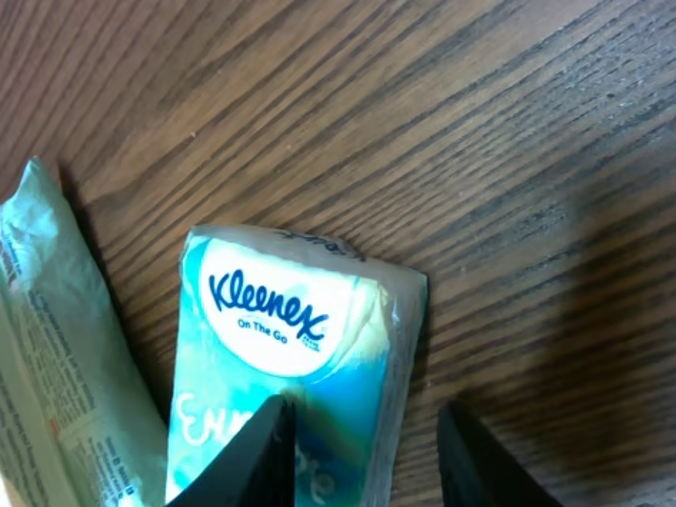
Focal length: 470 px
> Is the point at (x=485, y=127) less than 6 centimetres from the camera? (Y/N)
N
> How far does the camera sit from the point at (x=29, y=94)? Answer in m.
0.174 metres
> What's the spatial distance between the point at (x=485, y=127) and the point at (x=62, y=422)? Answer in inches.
5.6 inches
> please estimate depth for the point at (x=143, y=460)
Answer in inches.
5.4 inches
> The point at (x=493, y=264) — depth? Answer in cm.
9.7 centimetres
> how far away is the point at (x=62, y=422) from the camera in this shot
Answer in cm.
14.1 centimetres
